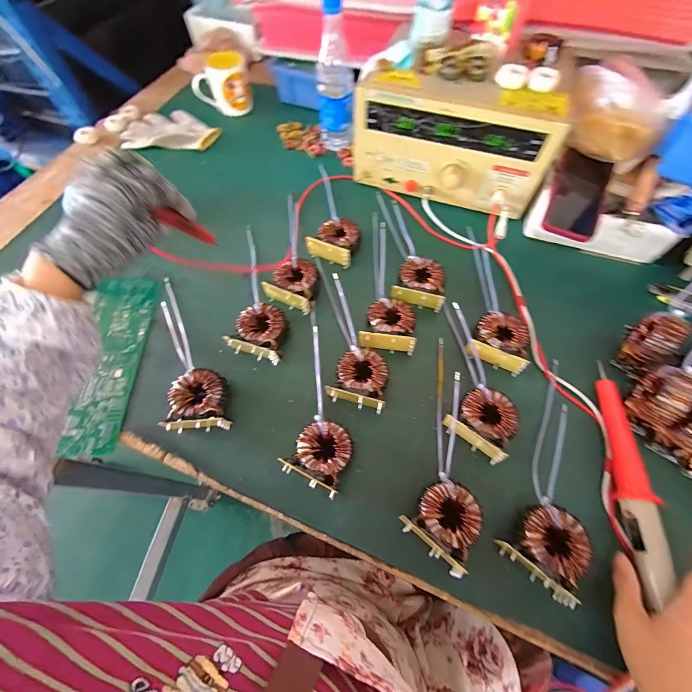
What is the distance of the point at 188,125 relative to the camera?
2.426 ft

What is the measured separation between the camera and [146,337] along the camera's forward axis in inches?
19.23

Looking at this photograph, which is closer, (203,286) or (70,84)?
(203,286)

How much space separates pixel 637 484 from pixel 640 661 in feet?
0.530

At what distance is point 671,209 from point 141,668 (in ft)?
2.472

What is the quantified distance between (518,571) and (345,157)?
0.746m

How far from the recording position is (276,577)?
426mm

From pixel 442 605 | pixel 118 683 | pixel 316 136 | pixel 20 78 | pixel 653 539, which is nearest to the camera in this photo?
pixel 118 683

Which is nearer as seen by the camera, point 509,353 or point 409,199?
point 509,353

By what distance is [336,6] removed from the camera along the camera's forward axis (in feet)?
1.644

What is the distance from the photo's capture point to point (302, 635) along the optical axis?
216mm

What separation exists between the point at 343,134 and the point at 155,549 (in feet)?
3.377

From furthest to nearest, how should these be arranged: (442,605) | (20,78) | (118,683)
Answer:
(20,78) > (442,605) > (118,683)

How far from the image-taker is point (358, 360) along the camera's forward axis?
0.430m

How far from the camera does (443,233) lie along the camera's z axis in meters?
0.583

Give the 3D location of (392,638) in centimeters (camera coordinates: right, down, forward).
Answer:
(5.6, 35.0, 38.4)

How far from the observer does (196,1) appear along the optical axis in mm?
877

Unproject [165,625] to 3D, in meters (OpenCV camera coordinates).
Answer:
(-0.109, 0.168, 0.193)

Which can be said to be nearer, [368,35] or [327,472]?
[327,472]

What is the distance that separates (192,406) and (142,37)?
4.101 ft

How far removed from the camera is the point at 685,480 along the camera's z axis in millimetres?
384

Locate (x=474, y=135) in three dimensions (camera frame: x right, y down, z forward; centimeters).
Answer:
(19.7, -32.2, 49.0)

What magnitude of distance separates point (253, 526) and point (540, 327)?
98.2 cm
